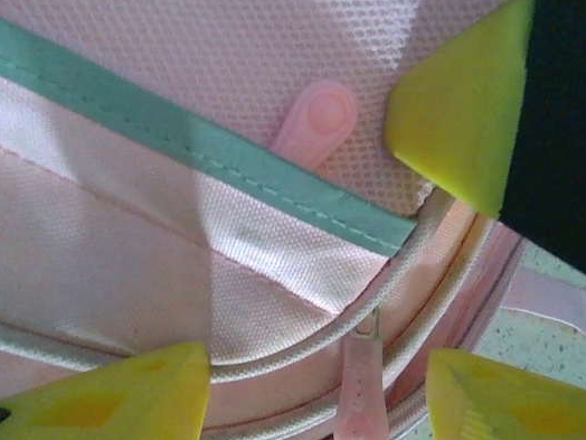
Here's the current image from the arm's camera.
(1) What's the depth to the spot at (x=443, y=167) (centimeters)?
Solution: about 7.3 cm
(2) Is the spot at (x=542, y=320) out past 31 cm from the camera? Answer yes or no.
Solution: no
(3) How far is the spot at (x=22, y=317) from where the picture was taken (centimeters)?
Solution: about 9.5 cm
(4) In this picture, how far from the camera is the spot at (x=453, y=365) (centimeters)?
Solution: about 7.9 cm
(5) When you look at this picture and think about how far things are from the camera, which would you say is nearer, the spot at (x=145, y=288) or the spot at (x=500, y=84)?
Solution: the spot at (x=500, y=84)
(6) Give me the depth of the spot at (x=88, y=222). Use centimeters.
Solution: about 9.3 cm
